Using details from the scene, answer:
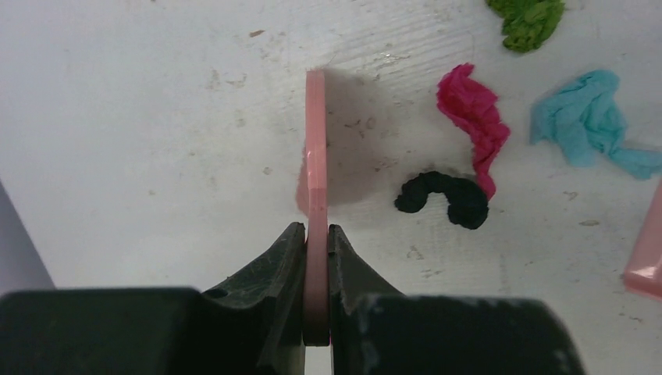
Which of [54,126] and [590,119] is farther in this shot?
[54,126]

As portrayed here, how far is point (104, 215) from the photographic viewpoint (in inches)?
14.81

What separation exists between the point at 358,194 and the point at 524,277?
0.142m

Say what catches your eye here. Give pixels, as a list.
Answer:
- thin pink plastic brush (315, 141)

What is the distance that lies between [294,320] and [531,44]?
0.210 metres

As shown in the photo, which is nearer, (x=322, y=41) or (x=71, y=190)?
(x=322, y=41)

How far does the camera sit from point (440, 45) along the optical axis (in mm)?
225

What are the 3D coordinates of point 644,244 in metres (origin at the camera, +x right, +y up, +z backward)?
(0.212, -0.035, -0.225)

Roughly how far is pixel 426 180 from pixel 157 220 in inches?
10.88

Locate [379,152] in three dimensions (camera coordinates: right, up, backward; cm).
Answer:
(3.9, 3.0, -26.0)

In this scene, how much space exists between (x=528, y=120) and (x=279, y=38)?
188 millimetres

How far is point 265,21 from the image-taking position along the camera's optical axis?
25.5 cm

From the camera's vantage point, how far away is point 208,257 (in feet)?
1.141

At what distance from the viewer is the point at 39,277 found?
1.503 feet

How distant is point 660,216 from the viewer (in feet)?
0.711

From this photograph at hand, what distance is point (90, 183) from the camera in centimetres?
36.7

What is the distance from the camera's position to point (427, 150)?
249 mm

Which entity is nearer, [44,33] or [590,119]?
[590,119]
